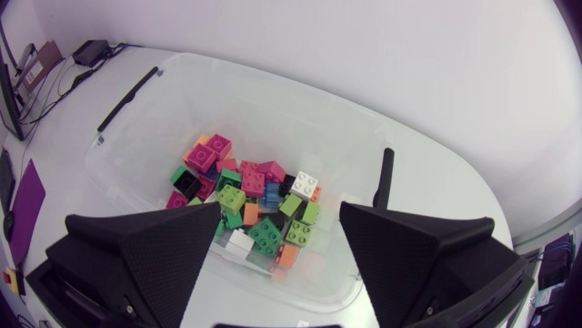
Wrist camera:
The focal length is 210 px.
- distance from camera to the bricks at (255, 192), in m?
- 0.282 metres
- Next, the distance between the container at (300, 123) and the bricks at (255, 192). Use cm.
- 11.5 centimetres
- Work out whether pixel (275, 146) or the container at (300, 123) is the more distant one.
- pixel (275, 146)
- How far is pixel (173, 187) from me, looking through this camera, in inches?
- 12.3 inches
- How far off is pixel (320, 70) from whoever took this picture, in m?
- 0.440 metres
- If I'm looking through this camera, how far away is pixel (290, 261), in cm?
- 24.6 centimetres
